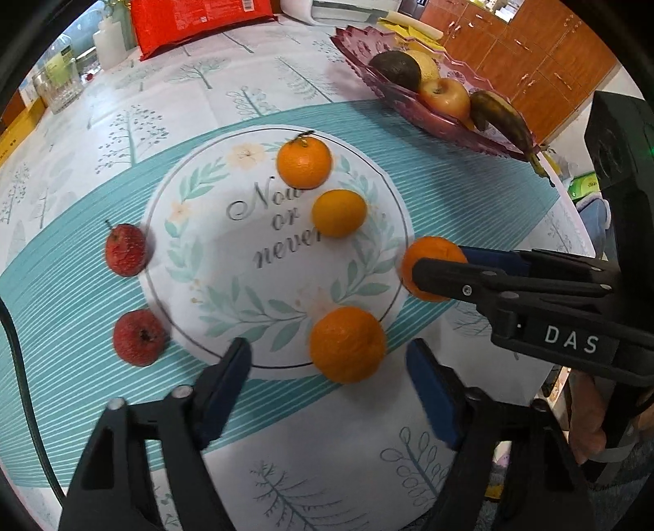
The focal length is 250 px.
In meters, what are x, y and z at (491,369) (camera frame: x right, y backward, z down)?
(0.135, -0.161, 0.075)

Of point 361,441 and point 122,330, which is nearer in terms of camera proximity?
point 122,330

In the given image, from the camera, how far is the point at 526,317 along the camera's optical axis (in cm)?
6.2

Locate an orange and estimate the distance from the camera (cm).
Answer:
[429, 252], 14.0 cm

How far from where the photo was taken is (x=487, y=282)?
90mm

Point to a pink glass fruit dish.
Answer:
(433, 119)

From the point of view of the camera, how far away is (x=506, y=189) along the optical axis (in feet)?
0.790

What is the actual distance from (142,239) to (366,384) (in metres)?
0.167

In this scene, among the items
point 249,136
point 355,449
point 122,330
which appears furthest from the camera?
point 249,136

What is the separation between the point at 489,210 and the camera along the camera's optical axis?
0.217 meters

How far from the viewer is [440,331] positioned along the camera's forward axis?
6.42 inches

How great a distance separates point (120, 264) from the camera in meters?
0.115

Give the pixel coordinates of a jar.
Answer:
[61,81]

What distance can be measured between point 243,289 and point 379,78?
18.7cm

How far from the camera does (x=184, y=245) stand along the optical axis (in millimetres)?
147

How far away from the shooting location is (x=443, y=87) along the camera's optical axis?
0.180 meters

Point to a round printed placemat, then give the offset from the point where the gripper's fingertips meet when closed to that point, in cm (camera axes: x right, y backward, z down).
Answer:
(229,261), offset (-6.0, -1.9, -4.4)

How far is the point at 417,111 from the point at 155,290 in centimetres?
23.3

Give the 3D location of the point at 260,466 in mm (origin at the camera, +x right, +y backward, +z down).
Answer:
(-39, -114, 112)

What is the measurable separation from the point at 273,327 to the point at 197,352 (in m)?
0.049
